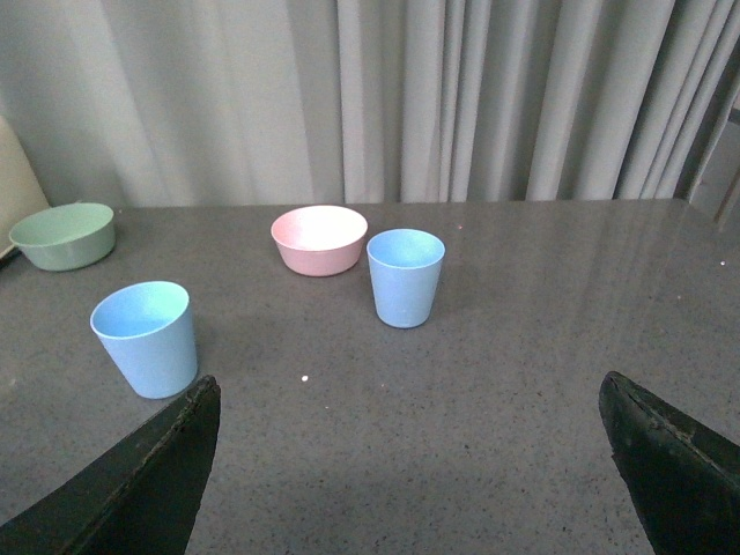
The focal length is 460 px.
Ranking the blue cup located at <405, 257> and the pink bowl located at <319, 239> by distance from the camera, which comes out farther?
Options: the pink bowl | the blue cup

the pink bowl

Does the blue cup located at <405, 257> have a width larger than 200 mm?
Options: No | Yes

No

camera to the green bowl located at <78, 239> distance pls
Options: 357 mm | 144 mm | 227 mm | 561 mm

561 mm

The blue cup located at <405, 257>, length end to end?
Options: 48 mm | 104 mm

104 mm

